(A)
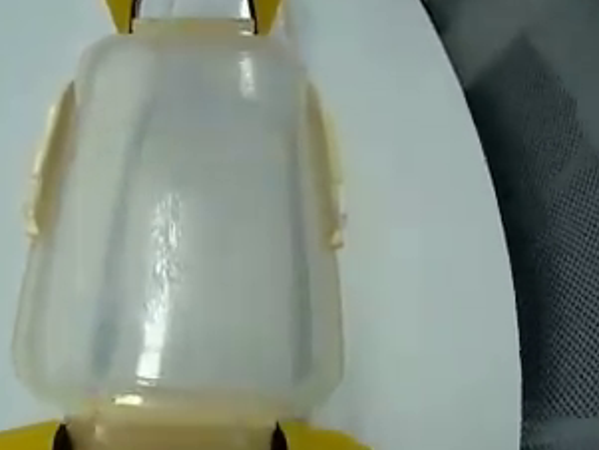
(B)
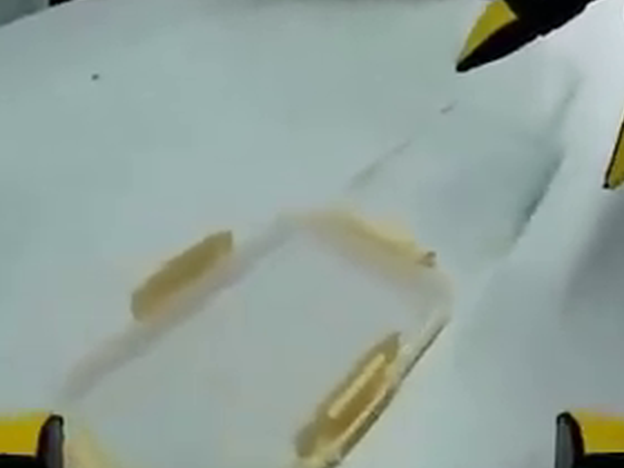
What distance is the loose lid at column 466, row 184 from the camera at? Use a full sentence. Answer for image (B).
The loose lid at column 466, row 184 is at a depth of 30.6 cm.
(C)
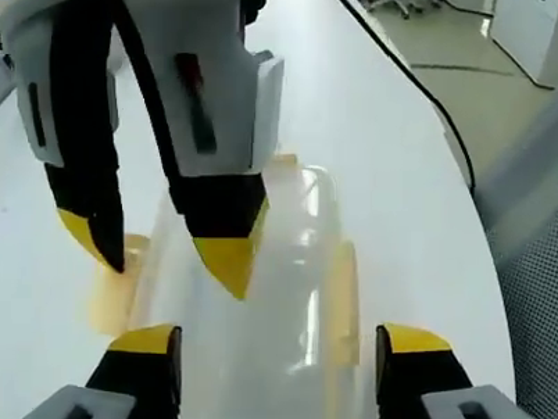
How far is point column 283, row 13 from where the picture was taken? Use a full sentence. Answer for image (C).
The photo places point column 283, row 13 at a depth of 51.4 cm.
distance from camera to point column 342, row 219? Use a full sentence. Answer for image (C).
The camera's distance to point column 342, row 219 comes out to 23.5 cm.
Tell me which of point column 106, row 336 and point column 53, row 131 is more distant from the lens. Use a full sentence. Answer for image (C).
Of point column 106, row 336 and point column 53, row 131, the one with the larger depth is point column 106, row 336.
